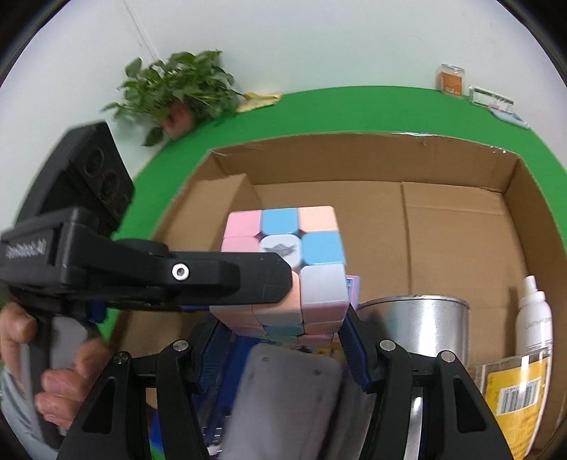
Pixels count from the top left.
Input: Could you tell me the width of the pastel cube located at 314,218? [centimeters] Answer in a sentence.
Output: From the image, the width of the pastel cube located at 314,218 is estimated at 1.6 cm.
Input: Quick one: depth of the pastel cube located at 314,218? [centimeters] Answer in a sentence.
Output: The estimated depth of the pastel cube located at 314,218 from the camera is 9.6 cm.
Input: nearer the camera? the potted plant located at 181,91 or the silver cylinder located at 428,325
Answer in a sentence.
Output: Comparing the potted plant located at 181,91 and the silver cylinder located at 428,325, the smaller distance from the camera belongs to the silver cylinder.
